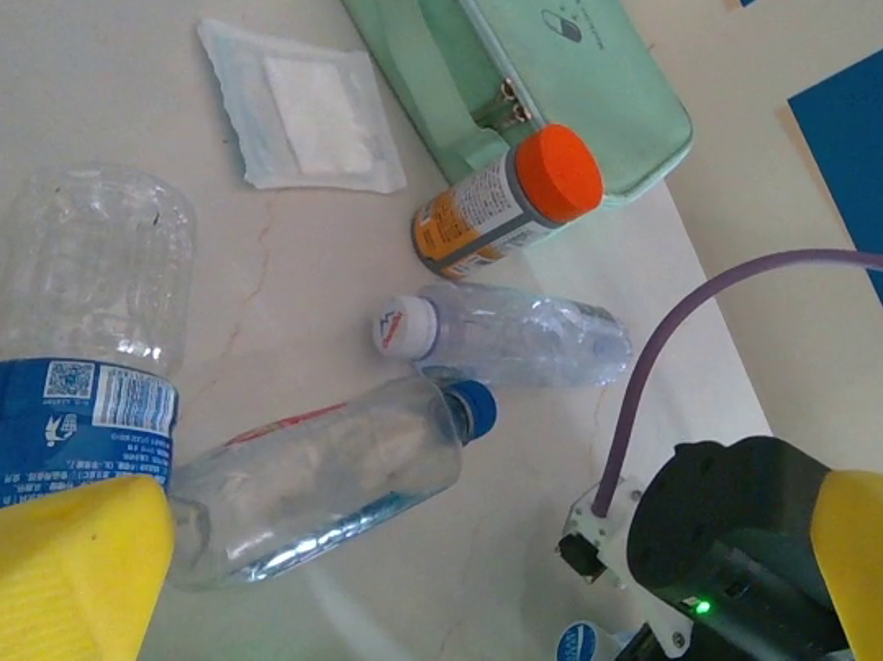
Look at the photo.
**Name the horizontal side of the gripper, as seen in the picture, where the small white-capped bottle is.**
right

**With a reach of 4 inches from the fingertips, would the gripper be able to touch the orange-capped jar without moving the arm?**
no

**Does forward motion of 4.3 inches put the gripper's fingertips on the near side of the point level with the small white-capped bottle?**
yes

